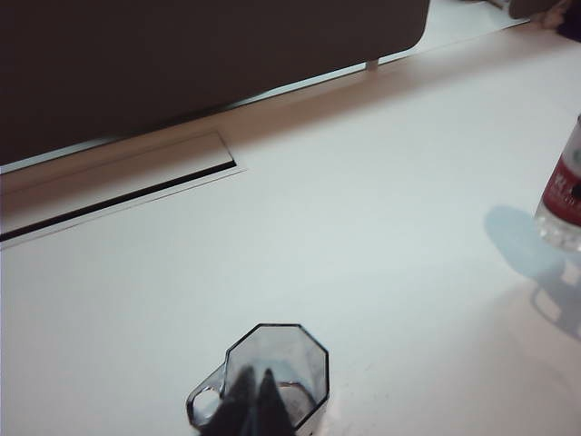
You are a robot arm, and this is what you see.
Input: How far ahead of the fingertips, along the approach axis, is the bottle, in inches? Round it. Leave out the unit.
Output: 10
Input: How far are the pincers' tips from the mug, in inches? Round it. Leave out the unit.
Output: 10
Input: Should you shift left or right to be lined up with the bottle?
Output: right
